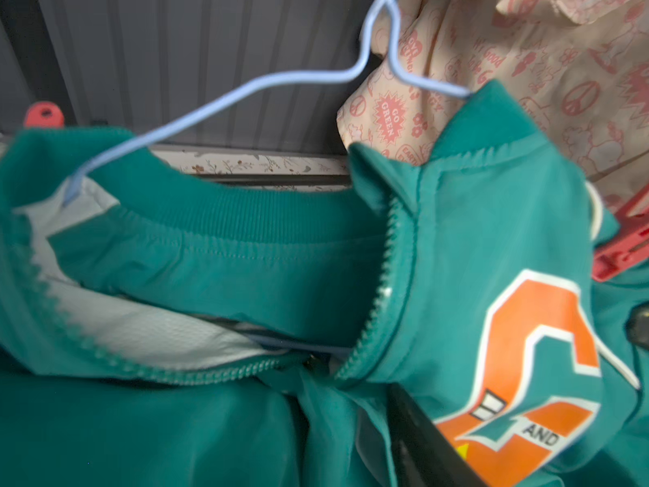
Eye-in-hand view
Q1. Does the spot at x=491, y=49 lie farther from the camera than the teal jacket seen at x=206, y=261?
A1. yes

